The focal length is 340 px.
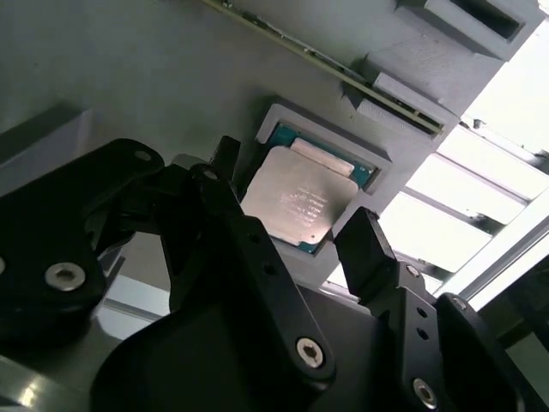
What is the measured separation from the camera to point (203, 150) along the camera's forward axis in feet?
0.507

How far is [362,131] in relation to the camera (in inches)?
5.79

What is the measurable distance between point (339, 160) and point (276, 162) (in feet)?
0.086

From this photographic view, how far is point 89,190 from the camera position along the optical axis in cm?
7.9

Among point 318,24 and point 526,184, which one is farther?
point 526,184

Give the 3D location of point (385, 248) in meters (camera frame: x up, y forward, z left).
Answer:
(-0.016, 0.125, -0.041)

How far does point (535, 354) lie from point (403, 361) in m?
1.798

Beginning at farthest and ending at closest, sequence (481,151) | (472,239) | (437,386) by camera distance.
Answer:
(472,239)
(481,151)
(437,386)

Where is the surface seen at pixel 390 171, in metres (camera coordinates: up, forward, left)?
(0.015, 0.157, -0.054)

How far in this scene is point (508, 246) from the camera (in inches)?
7.43

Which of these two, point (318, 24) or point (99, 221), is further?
point (318, 24)

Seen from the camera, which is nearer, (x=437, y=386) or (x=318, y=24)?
(x=437, y=386)

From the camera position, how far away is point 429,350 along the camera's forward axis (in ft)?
0.259

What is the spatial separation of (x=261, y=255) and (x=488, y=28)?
9.9cm

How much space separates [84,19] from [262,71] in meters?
0.070

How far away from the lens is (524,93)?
0.475ft

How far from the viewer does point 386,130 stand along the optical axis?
0.147 meters

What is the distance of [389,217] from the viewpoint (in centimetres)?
17.9

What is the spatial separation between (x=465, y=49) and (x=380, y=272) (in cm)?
9.1

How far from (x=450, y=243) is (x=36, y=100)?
21.6 centimetres

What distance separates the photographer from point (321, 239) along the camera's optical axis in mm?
162

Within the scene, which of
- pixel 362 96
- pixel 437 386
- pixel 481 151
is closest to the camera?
pixel 437 386

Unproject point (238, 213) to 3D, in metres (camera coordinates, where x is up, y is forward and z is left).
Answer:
(-0.003, 0.097, 0.010)
